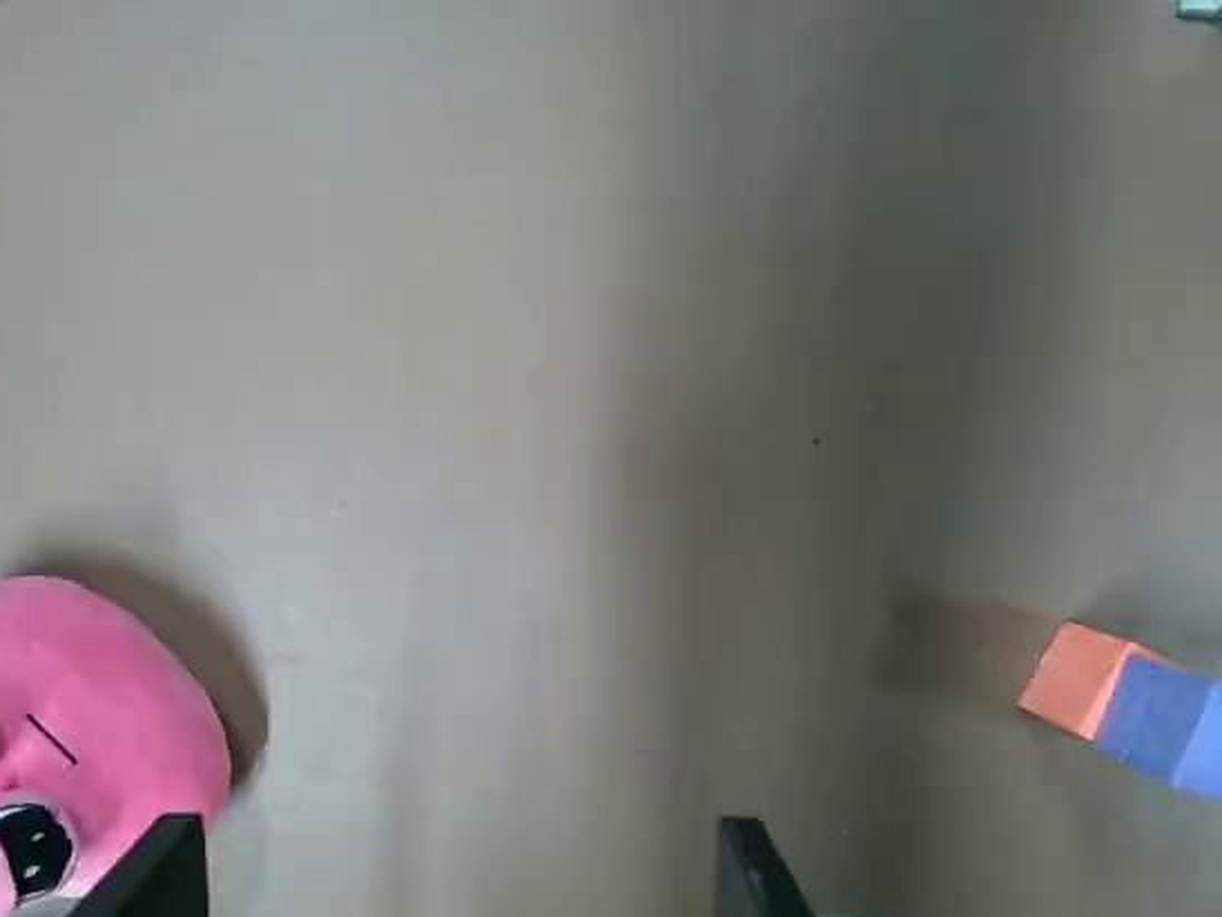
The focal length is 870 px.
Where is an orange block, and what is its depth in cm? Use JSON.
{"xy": [1080, 668], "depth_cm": 53.2}
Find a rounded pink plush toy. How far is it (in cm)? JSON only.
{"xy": [50, 730], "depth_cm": 43.6}
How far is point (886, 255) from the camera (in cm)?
53.3
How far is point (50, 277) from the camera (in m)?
0.532
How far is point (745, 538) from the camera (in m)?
0.555
